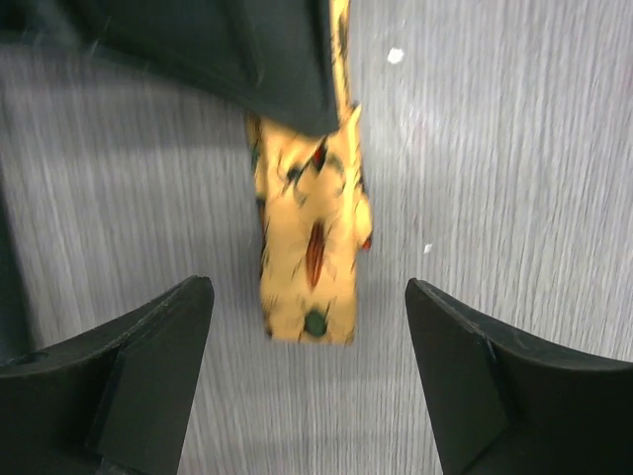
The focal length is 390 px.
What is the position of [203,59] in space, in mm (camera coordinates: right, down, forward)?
(-31, -49, 105)

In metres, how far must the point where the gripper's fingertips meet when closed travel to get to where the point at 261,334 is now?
0.046

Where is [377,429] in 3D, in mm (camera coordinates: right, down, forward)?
(30, 97, 196)

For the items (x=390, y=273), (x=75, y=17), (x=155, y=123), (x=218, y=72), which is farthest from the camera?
(x=390, y=273)

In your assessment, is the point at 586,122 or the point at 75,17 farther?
the point at 586,122

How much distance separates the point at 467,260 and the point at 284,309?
0.284 feet

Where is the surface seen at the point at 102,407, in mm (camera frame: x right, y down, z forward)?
(-40, 31, 71)

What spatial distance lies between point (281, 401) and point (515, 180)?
0.487 feet

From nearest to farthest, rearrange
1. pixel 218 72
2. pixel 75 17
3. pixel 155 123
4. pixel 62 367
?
1. pixel 62 367
2. pixel 75 17
3. pixel 218 72
4. pixel 155 123

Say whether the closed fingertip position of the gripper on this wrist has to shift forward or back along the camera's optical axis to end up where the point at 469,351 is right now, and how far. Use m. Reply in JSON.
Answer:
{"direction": "back", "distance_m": 0.060}

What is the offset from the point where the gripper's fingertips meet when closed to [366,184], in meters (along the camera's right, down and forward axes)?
(0.024, -0.041, 0.014)

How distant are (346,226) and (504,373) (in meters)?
0.074

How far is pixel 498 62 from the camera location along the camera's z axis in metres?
0.153

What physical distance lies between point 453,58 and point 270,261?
4.21 inches

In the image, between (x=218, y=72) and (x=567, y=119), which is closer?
(x=218, y=72)

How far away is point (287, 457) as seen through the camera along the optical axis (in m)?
0.198

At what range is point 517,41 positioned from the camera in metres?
0.151

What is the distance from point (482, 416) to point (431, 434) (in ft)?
0.437

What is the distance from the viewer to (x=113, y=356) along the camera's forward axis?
0.076 m

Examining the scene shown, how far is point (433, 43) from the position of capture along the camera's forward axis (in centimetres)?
15.0

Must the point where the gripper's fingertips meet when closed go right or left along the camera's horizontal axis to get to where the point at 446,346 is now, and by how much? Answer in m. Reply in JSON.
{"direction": "right", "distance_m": 0.038}

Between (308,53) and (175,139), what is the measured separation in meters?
0.071

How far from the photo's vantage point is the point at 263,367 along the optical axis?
0.184 m

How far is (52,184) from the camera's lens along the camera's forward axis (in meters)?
0.159

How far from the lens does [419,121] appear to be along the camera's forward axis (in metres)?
0.158

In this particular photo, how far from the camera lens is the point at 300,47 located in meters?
0.110

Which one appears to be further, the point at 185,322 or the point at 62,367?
the point at 185,322
